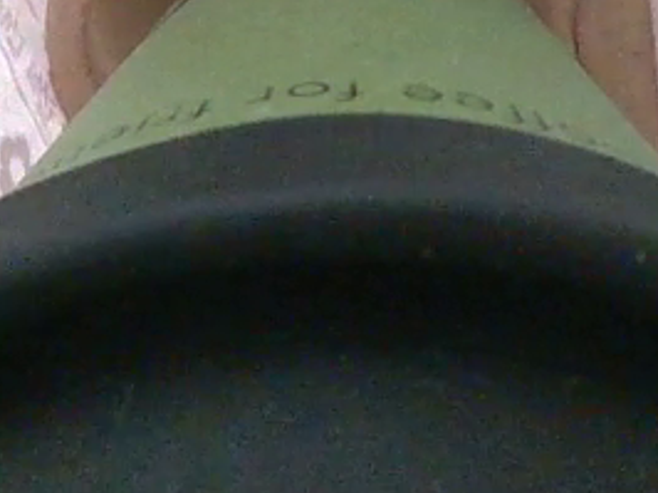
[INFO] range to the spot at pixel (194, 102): 7.0cm
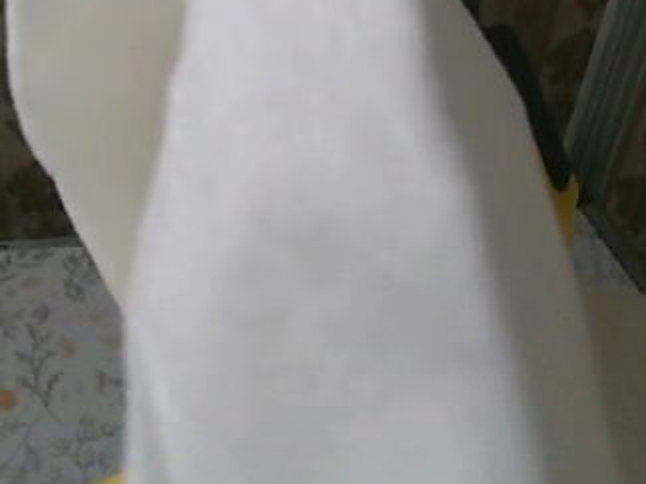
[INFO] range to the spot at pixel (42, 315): 69.5cm
